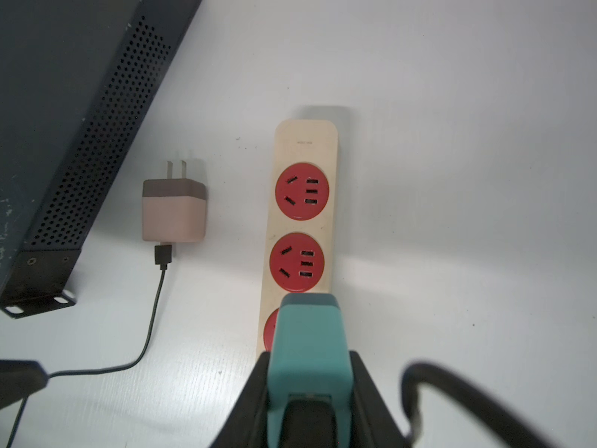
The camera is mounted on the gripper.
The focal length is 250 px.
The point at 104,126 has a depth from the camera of 20.5 centimetres.
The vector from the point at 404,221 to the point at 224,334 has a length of 16.3 centimetres.
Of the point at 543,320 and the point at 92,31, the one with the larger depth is the point at 92,31.
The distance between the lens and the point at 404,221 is 18.6 centimetres.
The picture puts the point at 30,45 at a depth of 20.4 centimetres.
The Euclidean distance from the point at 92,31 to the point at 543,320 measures 38.0 centimetres.
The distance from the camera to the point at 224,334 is 20.5 centimetres.
